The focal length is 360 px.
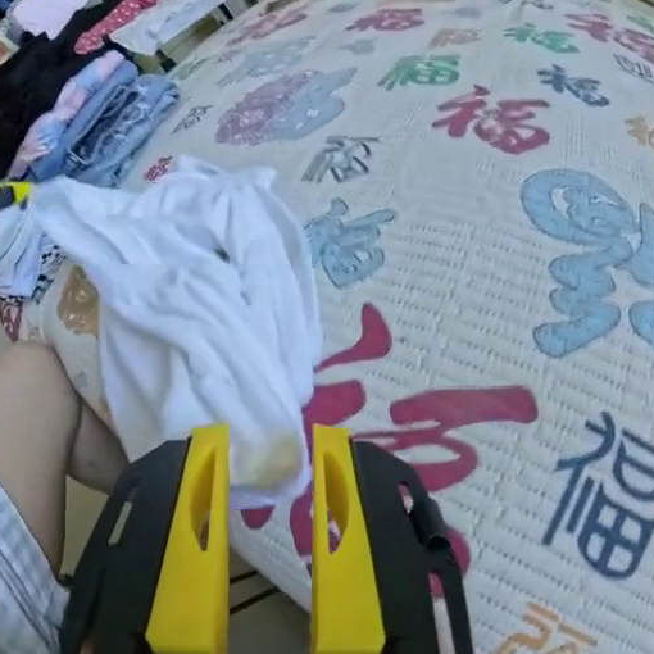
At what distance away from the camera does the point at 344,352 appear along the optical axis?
0.219 m

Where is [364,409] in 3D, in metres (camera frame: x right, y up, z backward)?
(0.022, -0.045, -0.199)

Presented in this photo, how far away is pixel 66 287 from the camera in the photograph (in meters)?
0.367

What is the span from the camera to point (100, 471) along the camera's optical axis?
37.9 cm

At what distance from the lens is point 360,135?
1.012 ft

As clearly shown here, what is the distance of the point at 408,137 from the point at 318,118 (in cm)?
10.1

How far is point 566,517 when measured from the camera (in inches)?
5.54

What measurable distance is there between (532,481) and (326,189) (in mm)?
247

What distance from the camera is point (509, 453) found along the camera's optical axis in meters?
0.164

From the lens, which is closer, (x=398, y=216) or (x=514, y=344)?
(x=514, y=344)

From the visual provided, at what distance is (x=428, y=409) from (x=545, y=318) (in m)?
0.087

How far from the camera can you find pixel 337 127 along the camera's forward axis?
0.325 meters

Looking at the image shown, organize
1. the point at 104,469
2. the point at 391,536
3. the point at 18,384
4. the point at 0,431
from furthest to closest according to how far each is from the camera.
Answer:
1. the point at 104,469
2. the point at 18,384
3. the point at 0,431
4. the point at 391,536

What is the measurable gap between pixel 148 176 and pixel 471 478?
47.2 cm

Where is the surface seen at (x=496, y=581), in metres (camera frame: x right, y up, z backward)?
(0.089, -0.114, -0.136)

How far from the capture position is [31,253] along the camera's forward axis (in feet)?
1.300

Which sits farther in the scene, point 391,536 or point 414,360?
point 414,360

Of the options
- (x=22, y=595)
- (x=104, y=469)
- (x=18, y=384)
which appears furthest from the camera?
(x=104, y=469)

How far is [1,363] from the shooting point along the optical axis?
30.9cm

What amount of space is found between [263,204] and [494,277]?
175 millimetres

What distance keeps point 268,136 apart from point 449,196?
204 mm

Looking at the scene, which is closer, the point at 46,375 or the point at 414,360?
the point at 414,360

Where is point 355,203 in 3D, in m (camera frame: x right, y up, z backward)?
(0.022, 0.093, -0.271)
